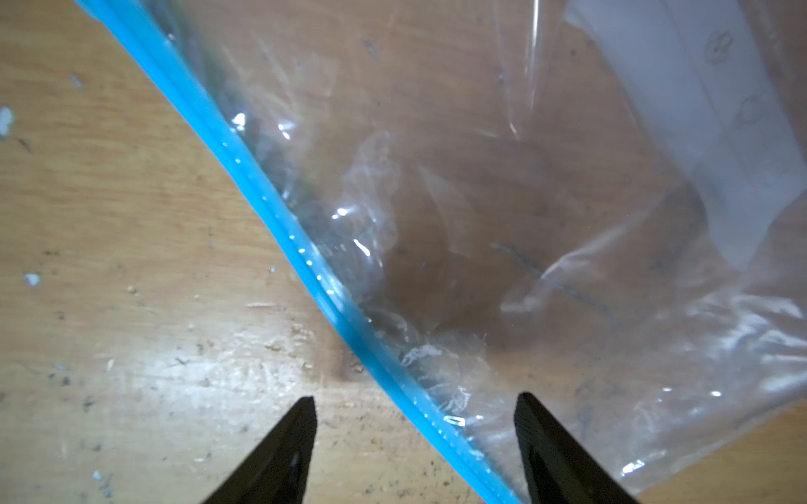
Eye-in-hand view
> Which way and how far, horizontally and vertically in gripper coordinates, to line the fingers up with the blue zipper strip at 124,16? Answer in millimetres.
80 mm left, 107 mm up
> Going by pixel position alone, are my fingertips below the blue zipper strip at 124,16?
yes
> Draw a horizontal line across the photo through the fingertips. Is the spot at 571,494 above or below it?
below
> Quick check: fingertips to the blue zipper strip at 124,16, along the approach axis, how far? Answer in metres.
0.034 m
